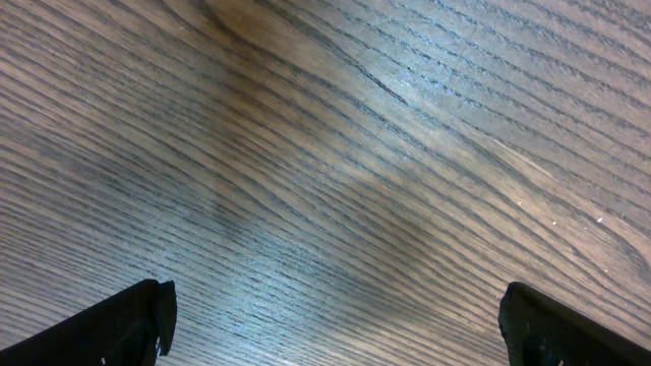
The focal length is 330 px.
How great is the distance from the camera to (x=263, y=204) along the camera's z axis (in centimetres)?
12.3

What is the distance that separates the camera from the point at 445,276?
13.8cm

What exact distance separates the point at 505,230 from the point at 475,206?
18 millimetres

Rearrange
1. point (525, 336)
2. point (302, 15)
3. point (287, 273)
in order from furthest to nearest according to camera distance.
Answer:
point (287, 273) > point (302, 15) > point (525, 336)

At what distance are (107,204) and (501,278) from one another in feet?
0.524

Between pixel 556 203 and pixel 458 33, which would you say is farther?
pixel 556 203

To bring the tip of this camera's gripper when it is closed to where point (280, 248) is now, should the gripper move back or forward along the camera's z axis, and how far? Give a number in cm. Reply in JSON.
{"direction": "forward", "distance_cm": 3.4}

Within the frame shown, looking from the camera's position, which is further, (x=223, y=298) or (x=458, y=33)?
(x=223, y=298)

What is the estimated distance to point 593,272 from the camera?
144 millimetres

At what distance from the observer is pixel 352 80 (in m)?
0.113

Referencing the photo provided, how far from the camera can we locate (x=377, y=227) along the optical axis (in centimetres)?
12.9

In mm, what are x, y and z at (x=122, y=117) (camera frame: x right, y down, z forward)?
(-69, -22, 110)

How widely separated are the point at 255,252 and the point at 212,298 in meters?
0.027

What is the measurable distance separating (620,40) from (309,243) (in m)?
0.134

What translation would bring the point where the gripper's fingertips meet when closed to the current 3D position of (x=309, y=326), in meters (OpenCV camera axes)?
(-0.007, 0.027, 0.045)

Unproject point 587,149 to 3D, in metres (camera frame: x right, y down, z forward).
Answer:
(0.101, -0.013, 0.127)

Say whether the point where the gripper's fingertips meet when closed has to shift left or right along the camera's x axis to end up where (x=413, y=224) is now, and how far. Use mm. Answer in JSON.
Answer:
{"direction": "right", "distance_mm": 35}

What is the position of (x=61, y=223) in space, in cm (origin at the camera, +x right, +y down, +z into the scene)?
(-9.7, 1.4, 11.9)

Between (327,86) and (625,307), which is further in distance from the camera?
(625,307)

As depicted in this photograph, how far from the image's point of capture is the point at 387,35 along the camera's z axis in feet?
0.358

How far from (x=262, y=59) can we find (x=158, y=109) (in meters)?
0.039

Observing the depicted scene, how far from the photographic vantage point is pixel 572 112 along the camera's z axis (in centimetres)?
12.2

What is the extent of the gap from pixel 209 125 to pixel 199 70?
18 millimetres

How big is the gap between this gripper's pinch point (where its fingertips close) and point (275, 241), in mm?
40

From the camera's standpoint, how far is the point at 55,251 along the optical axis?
0.401ft

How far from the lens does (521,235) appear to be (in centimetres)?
13.5

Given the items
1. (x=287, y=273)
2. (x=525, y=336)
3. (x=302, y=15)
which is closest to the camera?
(x=525, y=336)
